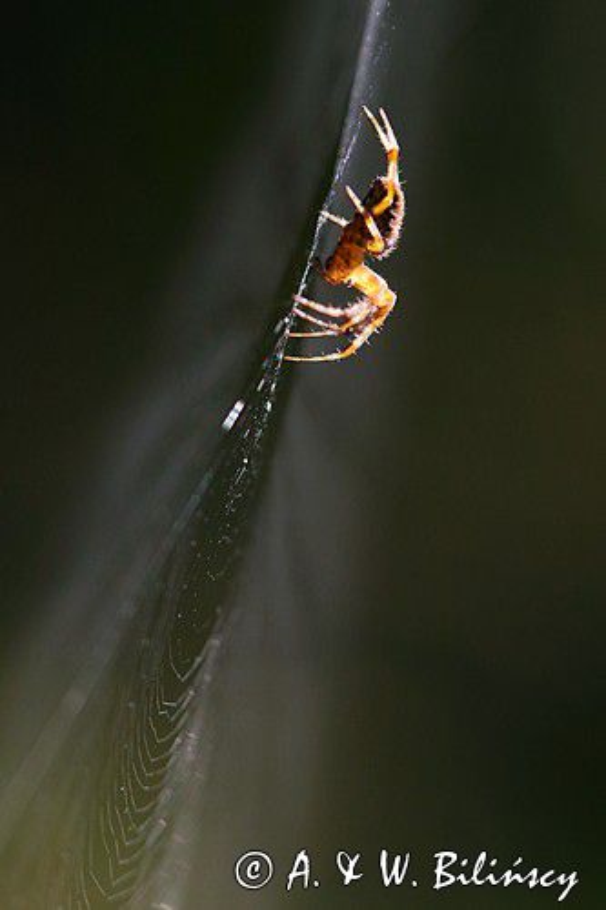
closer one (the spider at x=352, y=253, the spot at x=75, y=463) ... the spot at x=75, y=463
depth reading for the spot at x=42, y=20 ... 3 inches
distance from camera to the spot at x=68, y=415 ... 3 inches
